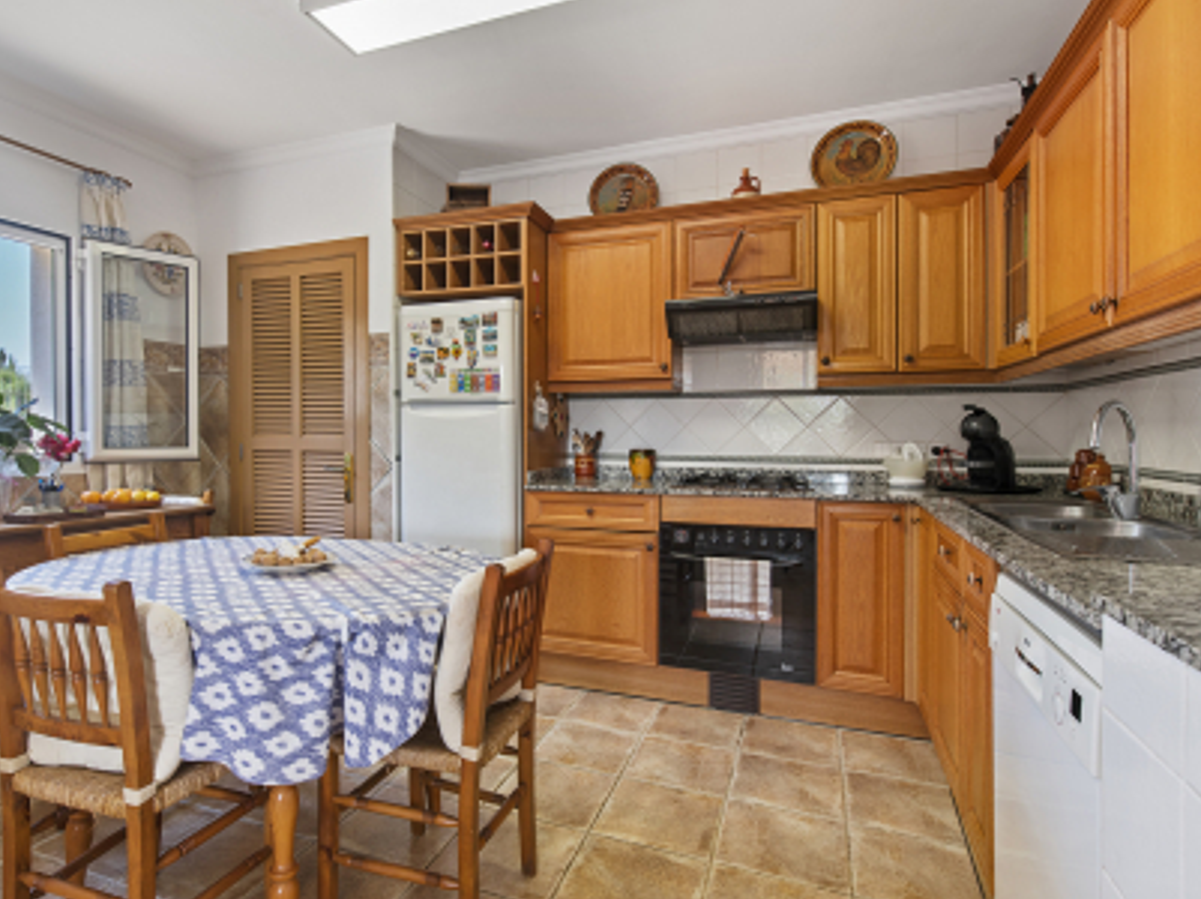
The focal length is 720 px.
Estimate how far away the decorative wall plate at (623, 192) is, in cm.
374.6
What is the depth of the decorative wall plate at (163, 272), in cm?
375.5
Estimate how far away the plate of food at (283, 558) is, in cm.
192.2
